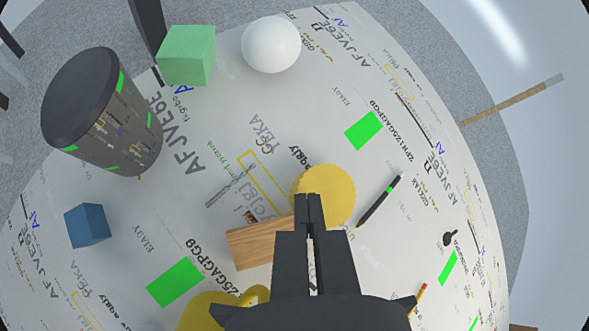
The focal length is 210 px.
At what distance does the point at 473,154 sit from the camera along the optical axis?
5.781ft

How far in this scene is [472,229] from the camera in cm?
28.8

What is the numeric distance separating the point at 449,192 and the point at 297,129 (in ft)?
0.922

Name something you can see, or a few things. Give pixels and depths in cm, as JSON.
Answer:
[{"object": "block", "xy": [257, 241], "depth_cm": 15.8}, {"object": "cube", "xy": [187, 54], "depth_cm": 15.3}, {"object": "can", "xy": [100, 115], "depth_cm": 7.5}, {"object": "ball", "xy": [271, 44], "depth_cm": 17.2}, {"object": "cap", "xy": [329, 189], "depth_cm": 18.7}, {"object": "pencil", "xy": [380, 199], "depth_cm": 22.5}]

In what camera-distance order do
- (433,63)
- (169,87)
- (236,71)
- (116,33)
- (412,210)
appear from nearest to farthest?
(169,87), (236,71), (412,210), (116,33), (433,63)

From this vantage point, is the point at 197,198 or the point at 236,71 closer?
the point at 197,198

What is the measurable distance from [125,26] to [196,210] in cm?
187.9

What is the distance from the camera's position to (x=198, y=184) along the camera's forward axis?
181 millimetres

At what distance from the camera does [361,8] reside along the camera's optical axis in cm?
33.0

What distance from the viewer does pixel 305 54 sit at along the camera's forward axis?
25.1cm

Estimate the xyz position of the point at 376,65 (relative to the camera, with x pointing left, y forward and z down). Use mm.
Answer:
(-134, 289, -162)

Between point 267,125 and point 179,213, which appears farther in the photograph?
point 267,125

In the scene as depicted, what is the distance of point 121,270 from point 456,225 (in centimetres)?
48.0

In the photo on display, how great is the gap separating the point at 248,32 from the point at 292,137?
0.121m

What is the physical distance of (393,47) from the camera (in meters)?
0.322

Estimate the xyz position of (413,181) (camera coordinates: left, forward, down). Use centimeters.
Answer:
(-16.8, 25.7, 2.3)

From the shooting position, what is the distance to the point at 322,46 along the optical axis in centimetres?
26.4

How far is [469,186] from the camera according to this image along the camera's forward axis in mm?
307
